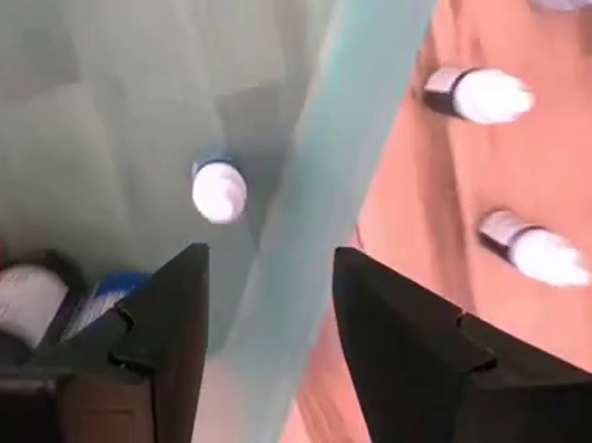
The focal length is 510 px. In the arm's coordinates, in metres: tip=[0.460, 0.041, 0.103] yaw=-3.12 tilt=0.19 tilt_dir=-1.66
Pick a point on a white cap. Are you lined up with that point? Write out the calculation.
White cap: pixel (219, 181)
Where the gripper would land: (256, 197)
Gap right in the image ≈ -0.014 m
Gap up in the image ≈ 0.012 m
Image right, in the arm's axes = (cos(yaw), sin(yaw)) = (cos(-3.12), sin(-3.12)) = (-1.000, -0.022)
Image up, in the arm's axes = (-sin(yaw), cos(yaw)) = (0.022, -1.000)
Move = gap right · image right + gap up · image up = -0.014 · (-1.000, -0.022) + 0.012 · (0.022, -1.000) = (0.014, -0.012) m
Target = tip + move = (0.460, 0.041) + (0.014, -0.012) = (0.474, 0.029) m
Distance to move = √(0.014² + (-0.012)²) = 0.018 m
Lined up (within 0.02 m)? 0.018 < 0.02, so yes
